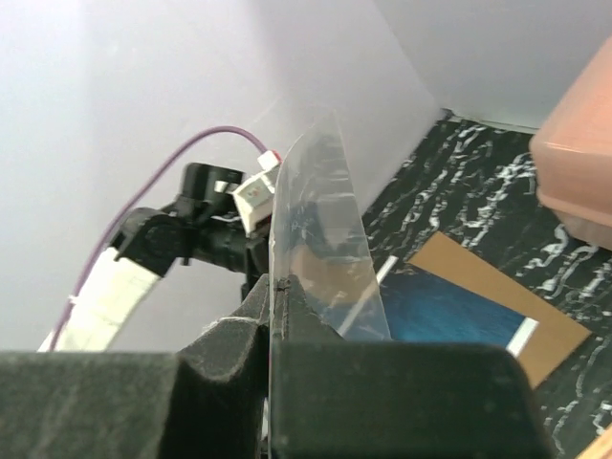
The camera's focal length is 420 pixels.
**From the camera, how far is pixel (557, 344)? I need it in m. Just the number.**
0.546

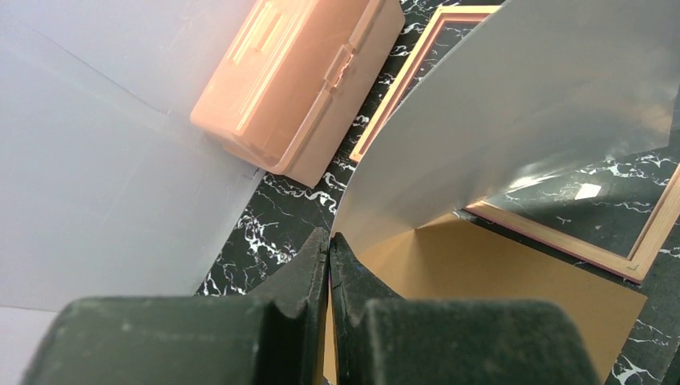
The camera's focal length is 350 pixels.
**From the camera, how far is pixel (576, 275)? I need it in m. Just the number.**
0.387

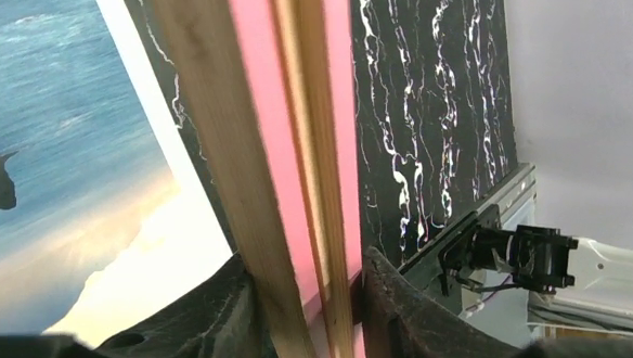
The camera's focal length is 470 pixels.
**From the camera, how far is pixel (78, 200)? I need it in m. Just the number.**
0.278

